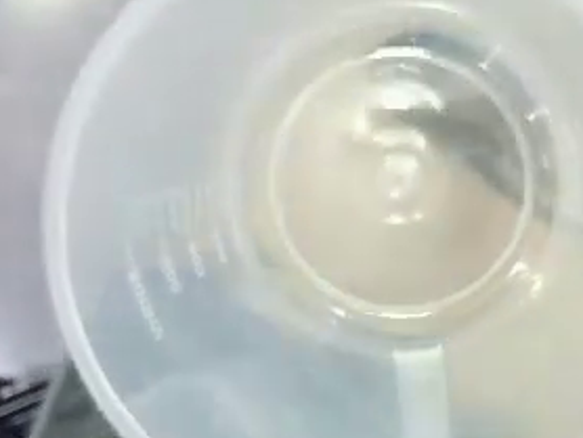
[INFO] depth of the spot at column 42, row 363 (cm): 177.0
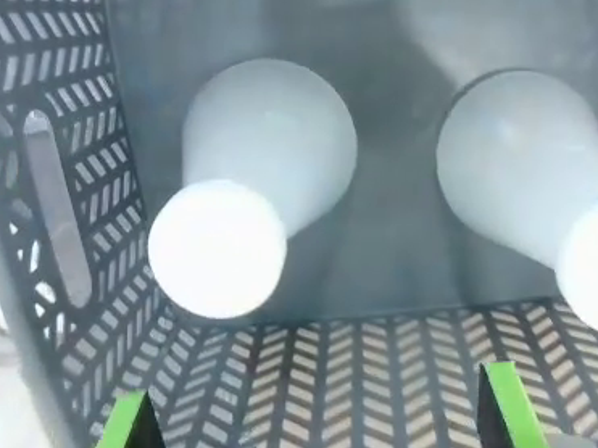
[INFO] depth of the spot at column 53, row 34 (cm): 22.8
